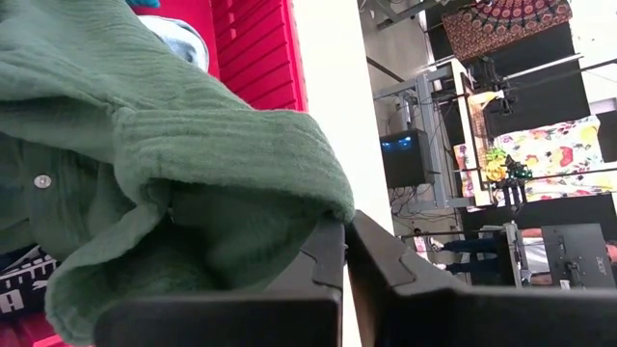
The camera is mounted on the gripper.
Question: Estimate the distance between the camera and the spot at pixel <337, 210>.
(a) 19.9 cm
(b) 9.8 cm
Answer: b

Question: Distance of the spot at pixel <276, 47> relative to the spot at pixel <610, 263>?
(a) 149.1 cm
(b) 272.2 cm
Answer: b

Question: Which of the spot at pixel <435, 77> or the spot at pixel <289, 81> is the shorter distance from the camera?
(a) the spot at pixel <289, 81>
(b) the spot at pixel <435, 77>
Answer: a

